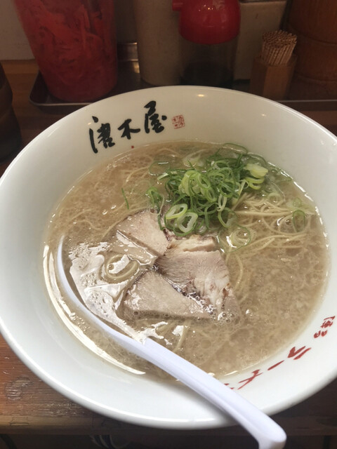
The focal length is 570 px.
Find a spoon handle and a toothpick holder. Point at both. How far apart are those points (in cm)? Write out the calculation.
Spoon handle: at (217, 396), depth ≈ 31.0 cm
Toothpick holder: at (272, 78), depth ≈ 50.2 cm
Offset in the image plane ≈ 22.9 cm
Depth offset = 50.2 - 31.0 = 19.2 cm
Total distance = √(offset in the image plane² + depth offset²) = √(22.9² + 19.2²) = 29.9 cm
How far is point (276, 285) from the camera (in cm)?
41.0
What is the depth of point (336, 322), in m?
0.360
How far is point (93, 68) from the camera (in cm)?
50.6
